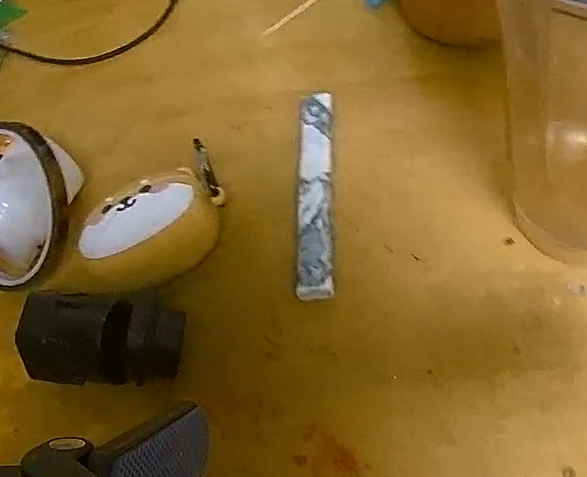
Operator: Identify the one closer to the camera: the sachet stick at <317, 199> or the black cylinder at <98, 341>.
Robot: Looks like the black cylinder.
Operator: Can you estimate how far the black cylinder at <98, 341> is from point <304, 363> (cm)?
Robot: ~9.0cm
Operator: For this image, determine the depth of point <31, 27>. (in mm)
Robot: About 508mm from the camera.
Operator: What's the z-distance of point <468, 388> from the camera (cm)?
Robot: Maybe 25.8cm.
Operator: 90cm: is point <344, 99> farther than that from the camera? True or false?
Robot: False
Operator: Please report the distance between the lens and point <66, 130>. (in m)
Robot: 0.417m.
